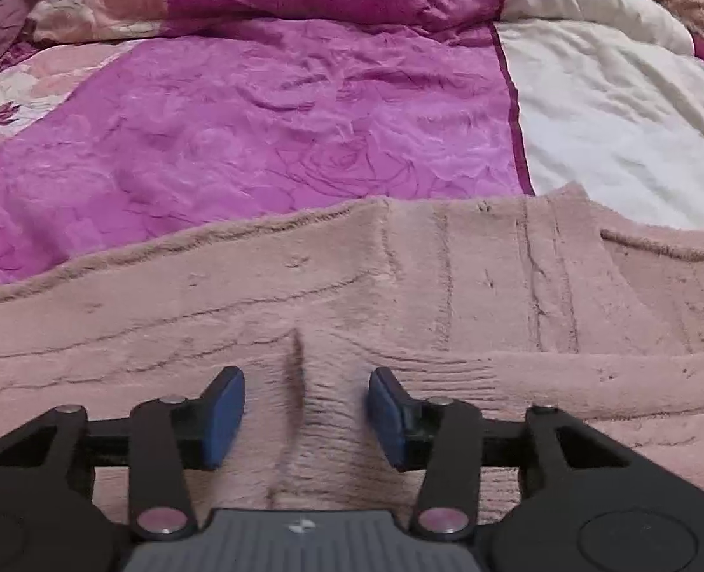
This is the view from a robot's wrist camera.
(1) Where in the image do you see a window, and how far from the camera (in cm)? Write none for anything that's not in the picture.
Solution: none
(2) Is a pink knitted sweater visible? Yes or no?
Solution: yes
